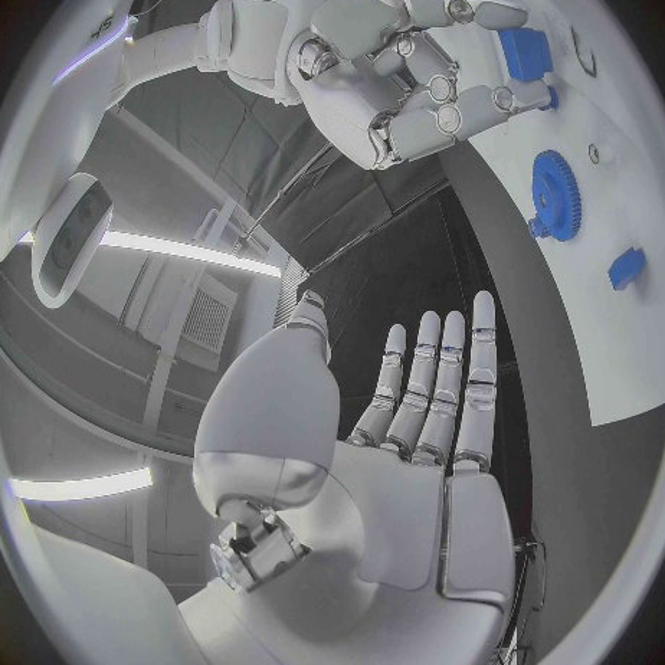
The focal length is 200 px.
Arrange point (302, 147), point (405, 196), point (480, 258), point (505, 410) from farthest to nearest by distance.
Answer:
point (405, 196), point (302, 147), point (480, 258), point (505, 410)

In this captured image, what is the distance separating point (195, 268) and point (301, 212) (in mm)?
1432

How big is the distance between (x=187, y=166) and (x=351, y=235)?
2.307 metres

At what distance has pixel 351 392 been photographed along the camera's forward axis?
90.7 centimetres

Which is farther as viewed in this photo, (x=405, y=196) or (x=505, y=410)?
(x=405, y=196)

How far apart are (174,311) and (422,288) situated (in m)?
2.157

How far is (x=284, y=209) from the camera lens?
121.7 cm

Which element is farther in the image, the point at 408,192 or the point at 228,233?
the point at 228,233

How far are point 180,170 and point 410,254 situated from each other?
278.4cm

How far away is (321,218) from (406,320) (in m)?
0.828

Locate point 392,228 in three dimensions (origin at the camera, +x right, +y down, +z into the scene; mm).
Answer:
(325, -459, 981)

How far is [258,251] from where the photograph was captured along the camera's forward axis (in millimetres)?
2510

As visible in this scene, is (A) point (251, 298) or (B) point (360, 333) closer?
(B) point (360, 333)

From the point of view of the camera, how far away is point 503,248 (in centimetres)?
27.6

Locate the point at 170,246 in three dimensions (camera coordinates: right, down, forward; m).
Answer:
(-1.363, -0.568, 1.257)

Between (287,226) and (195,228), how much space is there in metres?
1.649

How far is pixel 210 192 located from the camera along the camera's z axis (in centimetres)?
206.7

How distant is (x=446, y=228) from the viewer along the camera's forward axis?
28.80 inches

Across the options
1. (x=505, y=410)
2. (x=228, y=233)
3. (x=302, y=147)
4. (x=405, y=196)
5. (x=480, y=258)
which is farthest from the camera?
(x=228, y=233)

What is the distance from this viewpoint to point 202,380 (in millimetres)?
1956

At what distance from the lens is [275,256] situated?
8.012 feet

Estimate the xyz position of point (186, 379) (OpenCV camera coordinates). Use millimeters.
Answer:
(-1658, 426, 1842)

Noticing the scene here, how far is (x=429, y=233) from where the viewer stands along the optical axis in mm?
795
